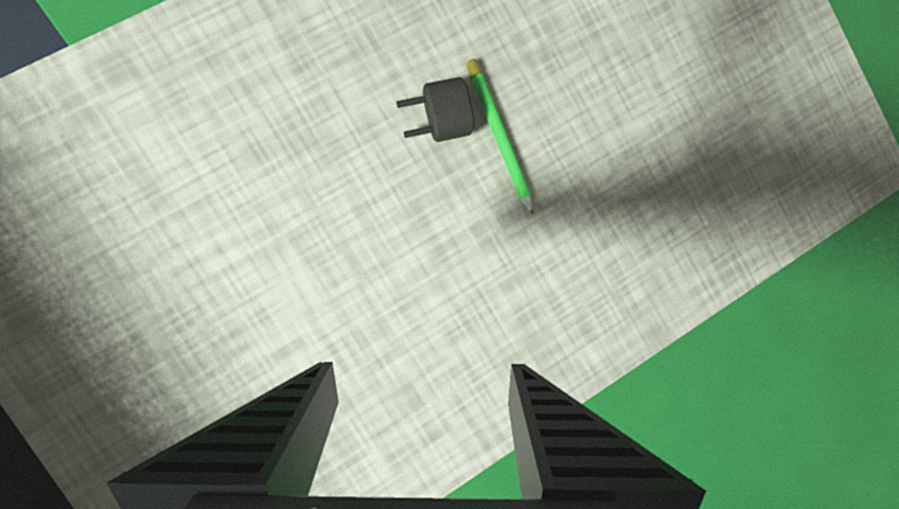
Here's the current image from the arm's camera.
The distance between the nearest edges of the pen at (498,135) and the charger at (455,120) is 0.01 m.
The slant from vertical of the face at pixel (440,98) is 89 degrees.
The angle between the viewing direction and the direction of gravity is 7 degrees.
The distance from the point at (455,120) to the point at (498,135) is 0.04 m.
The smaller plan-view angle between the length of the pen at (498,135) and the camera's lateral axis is 67 degrees.
